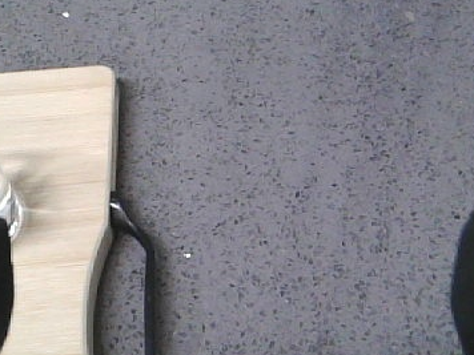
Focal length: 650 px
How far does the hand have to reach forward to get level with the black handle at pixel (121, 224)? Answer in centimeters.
Still 16 cm.
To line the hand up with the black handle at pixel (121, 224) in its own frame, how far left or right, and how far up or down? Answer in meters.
You'd move 0.05 m left and 0.10 m down.
